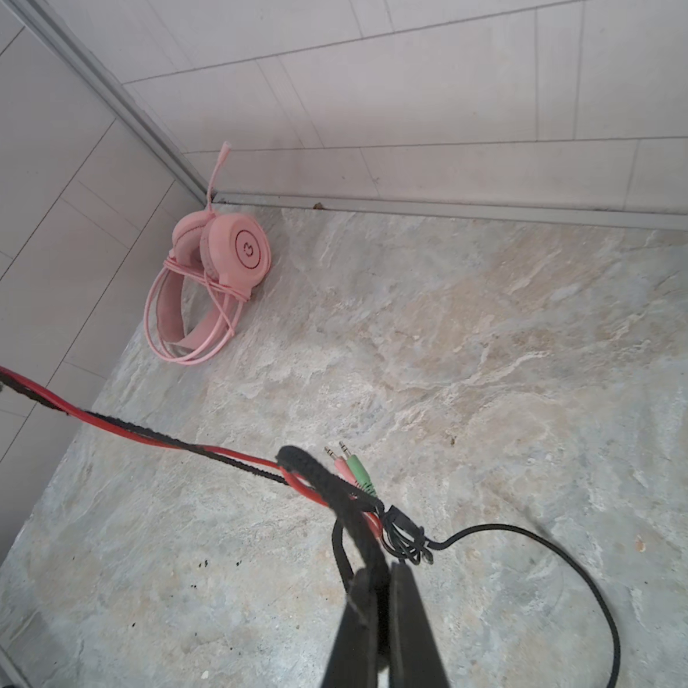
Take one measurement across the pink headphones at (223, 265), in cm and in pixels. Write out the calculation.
True size ~ 14.4 cm
Edges: (172, 238), (257, 284)
Apparent size = sqrt((257 - 172)**2 + (284 - 238)**2) = 97 px
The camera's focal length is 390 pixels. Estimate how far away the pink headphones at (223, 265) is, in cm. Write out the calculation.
Distance = focal length * true size / apparent size = 390 * 14.4 / 97 = 57.9 cm
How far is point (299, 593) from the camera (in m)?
0.411
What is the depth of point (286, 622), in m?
0.404
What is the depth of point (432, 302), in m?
0.487
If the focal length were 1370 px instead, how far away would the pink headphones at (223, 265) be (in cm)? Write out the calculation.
Distance = focal length * true size / apparent size = 1370 * 14.4 / 97 = 203.4 cm
